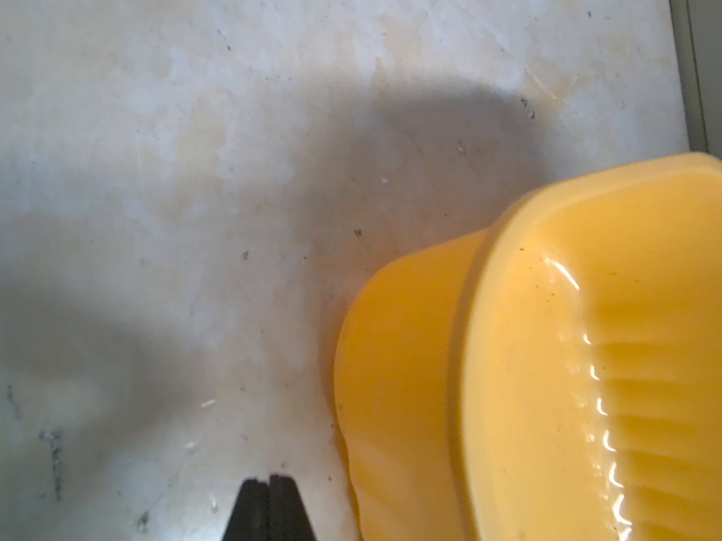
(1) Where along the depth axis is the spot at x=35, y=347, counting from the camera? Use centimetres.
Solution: 9.4 cm.
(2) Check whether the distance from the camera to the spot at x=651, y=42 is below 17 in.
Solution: Yes.
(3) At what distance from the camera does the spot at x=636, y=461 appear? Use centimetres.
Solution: 21.0 cm.
